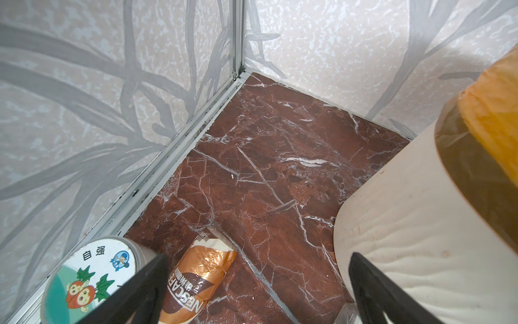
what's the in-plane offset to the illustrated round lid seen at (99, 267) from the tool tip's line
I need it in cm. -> 15.8 to the left and 8.3 down
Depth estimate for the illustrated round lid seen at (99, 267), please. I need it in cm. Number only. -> 18.2
